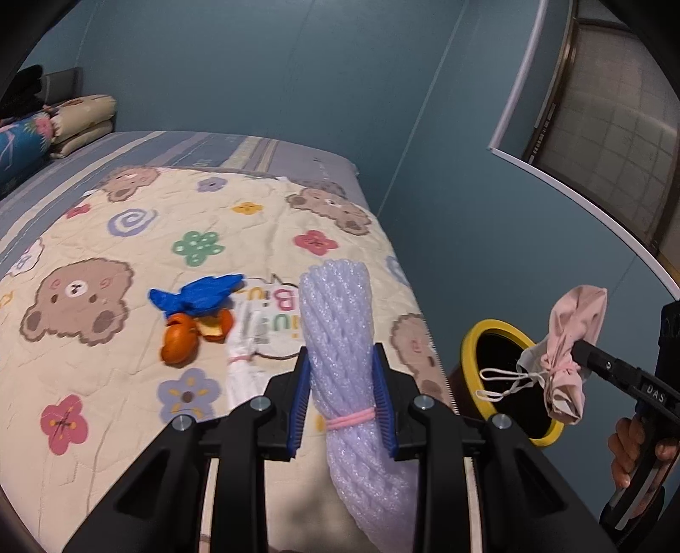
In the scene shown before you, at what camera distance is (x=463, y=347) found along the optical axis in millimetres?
384

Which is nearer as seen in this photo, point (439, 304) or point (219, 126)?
point (439, 304)

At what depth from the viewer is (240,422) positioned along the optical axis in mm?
68

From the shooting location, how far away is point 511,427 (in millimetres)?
61

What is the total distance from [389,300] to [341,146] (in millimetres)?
1367

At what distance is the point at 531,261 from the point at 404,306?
0.449m

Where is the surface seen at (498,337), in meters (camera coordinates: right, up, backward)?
(0.322, -0.098, -0.456)

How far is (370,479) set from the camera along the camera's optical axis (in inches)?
3.15

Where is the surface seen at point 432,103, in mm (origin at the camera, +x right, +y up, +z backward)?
(544, 1100, -1192)

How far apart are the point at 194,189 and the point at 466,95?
1.223m

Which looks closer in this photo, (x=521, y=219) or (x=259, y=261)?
(x=259, y=261)

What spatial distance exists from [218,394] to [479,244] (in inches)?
34.31

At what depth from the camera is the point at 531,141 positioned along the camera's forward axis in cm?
70.1

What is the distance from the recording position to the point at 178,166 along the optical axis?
77.0 cm

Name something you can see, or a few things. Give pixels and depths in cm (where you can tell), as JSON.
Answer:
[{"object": "white wrapper", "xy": [246, 353], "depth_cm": 27.8}, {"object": "bed quilt", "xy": [106, 374]}, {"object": "foam net roll", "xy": [340, 323]}]

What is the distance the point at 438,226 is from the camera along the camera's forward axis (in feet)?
3.508

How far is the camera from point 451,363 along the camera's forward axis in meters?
0.845

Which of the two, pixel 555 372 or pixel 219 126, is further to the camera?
pixel 219 126
